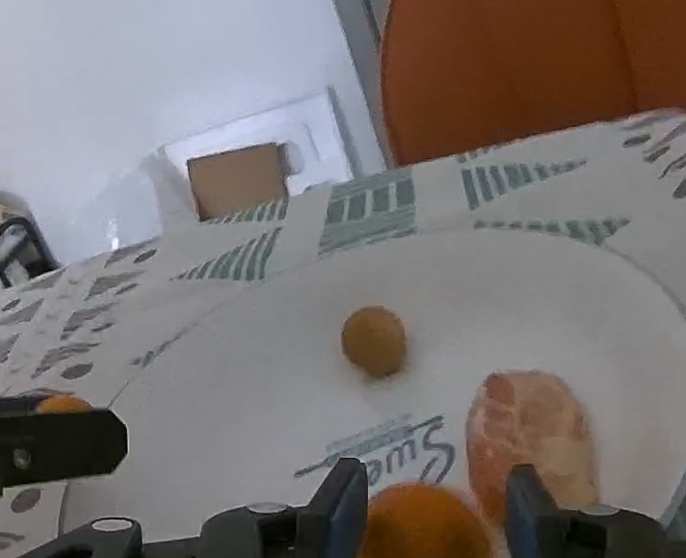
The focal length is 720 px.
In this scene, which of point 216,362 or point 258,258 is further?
point 258,258

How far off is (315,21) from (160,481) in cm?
151.9

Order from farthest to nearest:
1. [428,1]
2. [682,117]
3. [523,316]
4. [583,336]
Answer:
1. [428,1]
2. [682,117]
3. [523,316]
4. [583,336]

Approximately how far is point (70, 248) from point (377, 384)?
188.3cm

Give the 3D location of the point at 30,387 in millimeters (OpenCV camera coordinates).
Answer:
(-180, 60, 383)

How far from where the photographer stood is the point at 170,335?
38.0 cm

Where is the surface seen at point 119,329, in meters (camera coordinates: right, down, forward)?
(-0.131, 0.028, 0.408)

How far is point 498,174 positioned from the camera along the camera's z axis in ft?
1.378

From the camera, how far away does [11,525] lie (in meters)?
0.285

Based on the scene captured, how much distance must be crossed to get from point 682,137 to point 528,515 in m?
0.328

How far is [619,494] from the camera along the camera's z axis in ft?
0.581

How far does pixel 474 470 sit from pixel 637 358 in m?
0.061

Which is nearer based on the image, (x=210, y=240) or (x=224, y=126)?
(x=210, y=240)

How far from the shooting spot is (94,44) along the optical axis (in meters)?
1.690

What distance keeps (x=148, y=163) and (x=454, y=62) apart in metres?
1.216

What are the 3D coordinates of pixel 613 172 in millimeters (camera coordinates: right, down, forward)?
(148, -60, 375)

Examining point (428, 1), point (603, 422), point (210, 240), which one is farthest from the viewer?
point (428, 1)

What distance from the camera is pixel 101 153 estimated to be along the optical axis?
183.1cm

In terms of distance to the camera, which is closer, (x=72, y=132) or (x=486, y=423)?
(x=486, y=423)

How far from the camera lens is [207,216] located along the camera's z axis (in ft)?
5.940

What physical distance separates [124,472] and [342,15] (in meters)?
1.500

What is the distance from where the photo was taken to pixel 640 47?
64.9 cm

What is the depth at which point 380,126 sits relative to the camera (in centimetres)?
171.0
